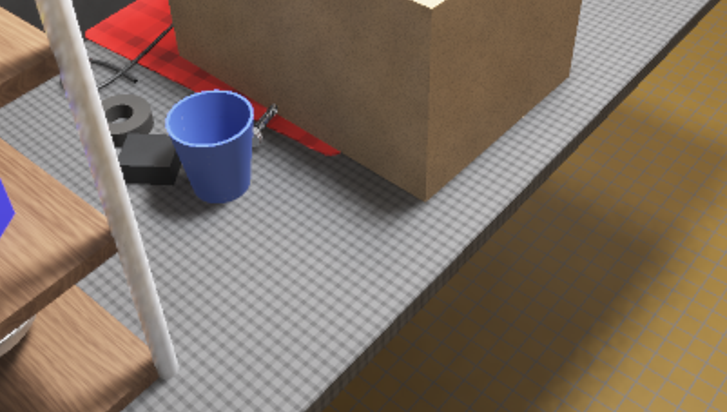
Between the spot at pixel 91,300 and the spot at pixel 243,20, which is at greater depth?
The spot at pixel 243,20 is the more distant one.
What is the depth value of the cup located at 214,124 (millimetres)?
Around 820 millimeters.
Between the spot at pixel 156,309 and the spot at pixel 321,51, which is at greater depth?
I think the spot at pixel 321,51.
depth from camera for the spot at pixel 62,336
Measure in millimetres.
I'd say 692 millimeters.
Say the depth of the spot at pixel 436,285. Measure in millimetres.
Maybe 756 millimeters.
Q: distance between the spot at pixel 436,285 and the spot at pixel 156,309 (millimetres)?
~257 millimeters
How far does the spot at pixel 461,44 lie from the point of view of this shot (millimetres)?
Roughly 710 millimeters from the viewpoint.
